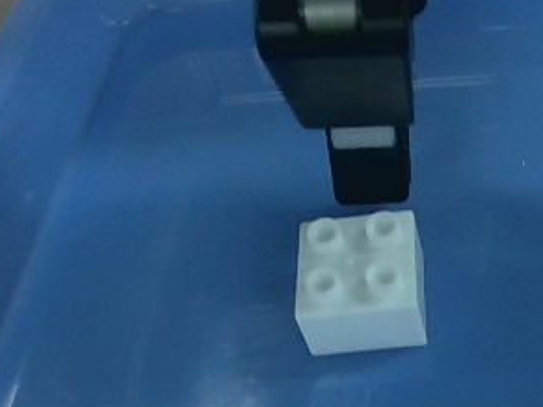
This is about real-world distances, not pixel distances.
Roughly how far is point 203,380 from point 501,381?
82 mm

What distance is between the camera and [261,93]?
1.024 ft

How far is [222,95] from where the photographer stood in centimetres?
31.8

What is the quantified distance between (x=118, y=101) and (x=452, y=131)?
12.6 centimetres

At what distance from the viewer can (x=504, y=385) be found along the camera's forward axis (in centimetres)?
21.3

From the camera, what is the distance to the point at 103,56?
1.135 ft

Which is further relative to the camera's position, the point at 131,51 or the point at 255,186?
the point at 131,51

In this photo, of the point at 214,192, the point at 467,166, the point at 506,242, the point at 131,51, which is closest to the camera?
the point at 506,242

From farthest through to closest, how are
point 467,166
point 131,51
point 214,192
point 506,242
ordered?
point 131,51 → point 214,192 → point 467,166 → point 506,242

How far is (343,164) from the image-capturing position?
0.240 meters

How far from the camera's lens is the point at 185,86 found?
32.7 centimetres

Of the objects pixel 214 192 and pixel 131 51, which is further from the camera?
pixel 131 51

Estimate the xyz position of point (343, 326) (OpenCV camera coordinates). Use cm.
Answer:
(1.8, 3.2, 22.2)

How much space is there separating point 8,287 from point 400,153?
0.130 m

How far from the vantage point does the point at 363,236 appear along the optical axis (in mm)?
232

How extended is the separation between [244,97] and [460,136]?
8.1 centimetres

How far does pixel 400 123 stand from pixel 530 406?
0.078m

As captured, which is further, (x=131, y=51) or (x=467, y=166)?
(x=131, y=51)

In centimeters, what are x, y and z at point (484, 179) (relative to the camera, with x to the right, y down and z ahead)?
(6.5, -0.8, 26.0)

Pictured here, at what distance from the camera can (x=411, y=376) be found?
222mm

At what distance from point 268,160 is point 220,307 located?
58 mm

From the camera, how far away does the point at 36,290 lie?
11.06 inches

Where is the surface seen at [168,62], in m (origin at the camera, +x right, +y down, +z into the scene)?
(-0.038, -0.052, 0.338)
